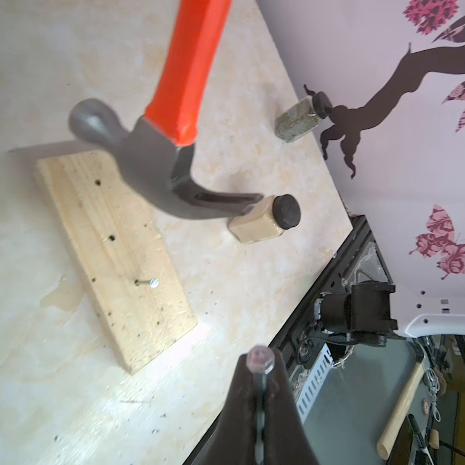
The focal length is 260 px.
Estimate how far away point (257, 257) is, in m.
0.427
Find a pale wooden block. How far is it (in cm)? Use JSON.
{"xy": [105, 217], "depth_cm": 25.3}
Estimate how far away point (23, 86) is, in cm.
26.3
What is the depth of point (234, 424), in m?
0.062
